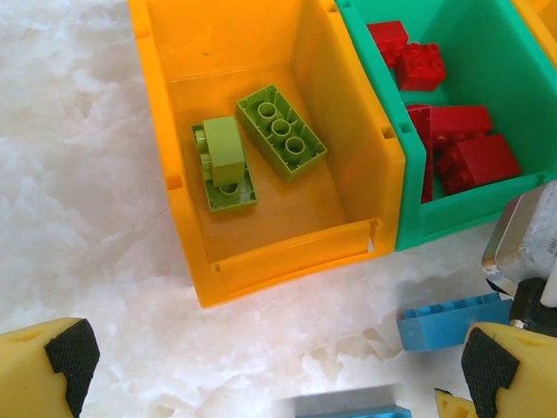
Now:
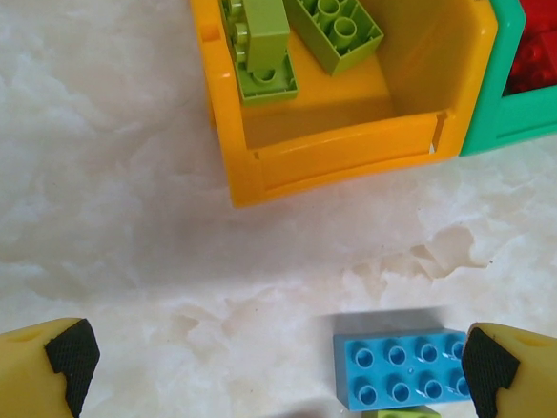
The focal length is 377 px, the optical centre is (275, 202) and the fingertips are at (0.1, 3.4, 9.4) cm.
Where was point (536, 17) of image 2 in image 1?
[453, 129]
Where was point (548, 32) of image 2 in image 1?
[465, 141]
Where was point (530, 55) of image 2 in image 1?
[452, 160]
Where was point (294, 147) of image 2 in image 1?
[249, 259]
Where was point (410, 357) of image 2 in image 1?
out of view
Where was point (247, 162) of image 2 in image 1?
[209, 274]
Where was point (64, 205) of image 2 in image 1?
[57, 309]
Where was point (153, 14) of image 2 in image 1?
[136, 137]
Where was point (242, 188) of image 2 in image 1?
[207, 294]
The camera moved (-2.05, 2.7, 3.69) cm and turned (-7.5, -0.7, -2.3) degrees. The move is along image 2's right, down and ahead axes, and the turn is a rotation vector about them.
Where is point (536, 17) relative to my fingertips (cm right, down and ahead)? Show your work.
Match in image 1: (453, 129)
Lens distortion: small
Without the rotation = (453, 129) rotated by (7.5, 0.7, 2.3) degrees = (469, 83)
Shift in x = 469 - 536 = -67 px
Pixels from centre = 469 - 275 = 194 px
Depth = (focal length × move right - pixels from centre × move ahead) / shift = (377 × (-2.05) - 194 × 3.69) / (-67) = (-772.85 - 715.86) / (-67) = -1488.71 / (-67) = 22.2 cm
Right of the camera ≈ 15.6 cm
Down from the camera ≈ -11.1 cm
From the fingertips = (right, down, depth) - fingertips = (15.6, -11.1, 22.2) - (0.1, 3.4, 9.4) = (15.5, -14.5, 12.8) cm
Is that point where the fingertips would close? no
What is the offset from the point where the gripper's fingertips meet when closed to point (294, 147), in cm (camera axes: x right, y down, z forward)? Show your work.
Match in image 1: (249, 259)
Lens distortion: small
Without the rotation = (249, 259) rotated by (7.5, 0.7, 2.3) degrees = (253, 208)
Shift in y = 208 - 147 = 61 px
Pixels from centre = 208 - 202 = 6 px
Depth = (focal length × move down - pixels from centre × move ahead) / shift = (377 × 2.7 - 6 × 3.69) / 61 = (1017.9 - 22.14) / 61 = 995.76 / 61 = 16.3 cm
Right of the camera = (x - centre x) × depth / focal length = (294 - 275) × 16.3 / 377 = 0.8 cm
Down from the camera = (y - centre y) × depth / focal length = (147 - 202) × 16.3 / 377 = -2.4 cm
From the fingertips = (right, down, depth) - fingertips = (0.8, -2.4, 16.3) - (0.1, 3.4, 9.4) = (0.7, -5.8, 6.9) cm
Is that point where the fingertips would close? no
